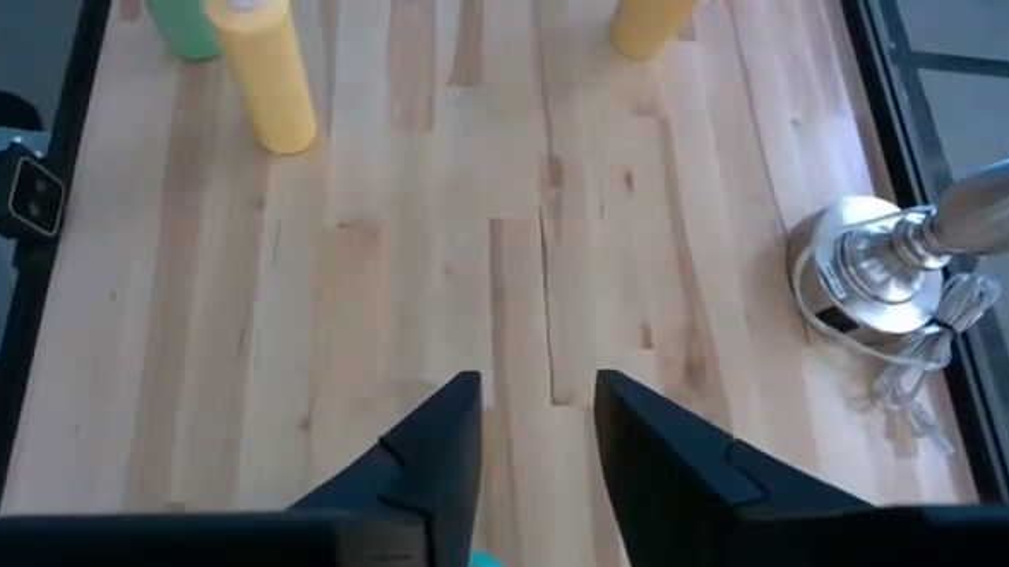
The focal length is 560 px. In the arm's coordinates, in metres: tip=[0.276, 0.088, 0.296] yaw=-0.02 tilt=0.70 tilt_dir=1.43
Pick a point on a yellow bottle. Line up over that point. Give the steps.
Yellow bottle: pixel (244, 31)
Where the gripper would land: (468, 471)
Error right in the picture ≈ -0.146 m
Error up in the picture ≈ 0.240 m
Picture right, in the arm's axes = (cos(yaw), sin(yaw)) = (cos(-0.02), sin(-0.02)) = (1.000, -0.020)
Picture up, in the arm's axes = (-sin(yaw), cos(yaw)) = (0.020, 1.000)
Move = error right × picture right + error up × picture up = -0.146 × (1.000, -0.020) + 0.240 × (0.020, 1.000) = (-0.141, 0.243) m
Goal = tip + move = (0.276, 0.088) + (-0.141, 0.243) = (0.135, 0.331) m
Distance to move = √((-0.141)² + 0.243²) = 0.281 m
Already lined up (within 0.02 m)? 0.281 ≥ 0.02, so no
